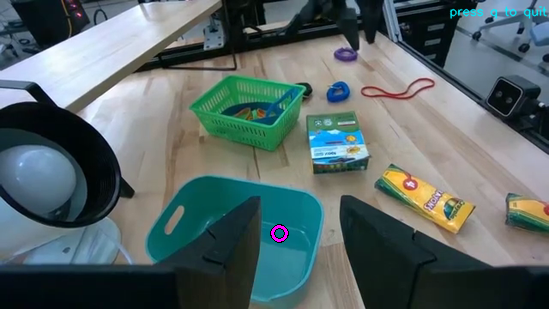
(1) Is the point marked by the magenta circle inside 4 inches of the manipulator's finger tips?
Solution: no
